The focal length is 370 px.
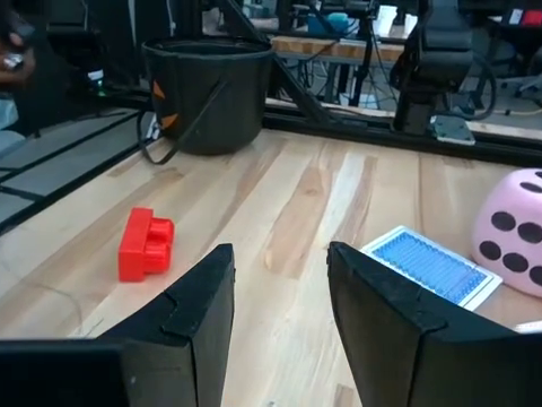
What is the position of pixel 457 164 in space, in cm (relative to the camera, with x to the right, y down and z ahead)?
(25.6, -5.4, 51.8)

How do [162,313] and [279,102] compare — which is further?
[279,102]

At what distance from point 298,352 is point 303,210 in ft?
0.576

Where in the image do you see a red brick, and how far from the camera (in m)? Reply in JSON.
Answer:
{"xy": [143, 244], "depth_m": 0.283}

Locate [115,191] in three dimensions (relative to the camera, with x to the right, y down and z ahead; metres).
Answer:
(-0.176, -0.013, 0.409)

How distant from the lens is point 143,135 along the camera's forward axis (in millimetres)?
546

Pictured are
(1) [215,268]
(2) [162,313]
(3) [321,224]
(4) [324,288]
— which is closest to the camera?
(2) [162,313]

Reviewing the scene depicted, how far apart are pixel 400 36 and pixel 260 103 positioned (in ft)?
4.075

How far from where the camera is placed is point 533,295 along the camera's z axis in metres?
0.301

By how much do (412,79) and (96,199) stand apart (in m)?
0.426

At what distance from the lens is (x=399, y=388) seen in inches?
2.67

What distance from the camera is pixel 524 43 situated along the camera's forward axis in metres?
3.354

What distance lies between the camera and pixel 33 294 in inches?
10.64

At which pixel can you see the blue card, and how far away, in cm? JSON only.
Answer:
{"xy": [424, 266], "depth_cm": 29.8}

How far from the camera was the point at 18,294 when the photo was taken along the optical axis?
0.883 ft

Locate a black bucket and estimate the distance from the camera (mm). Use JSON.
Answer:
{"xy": [203, 92], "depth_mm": 433}

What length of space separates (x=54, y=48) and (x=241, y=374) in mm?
689

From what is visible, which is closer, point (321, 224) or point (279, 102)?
point (321, 224)

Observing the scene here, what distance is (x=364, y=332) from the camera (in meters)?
0.082

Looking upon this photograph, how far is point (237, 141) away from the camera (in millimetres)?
493
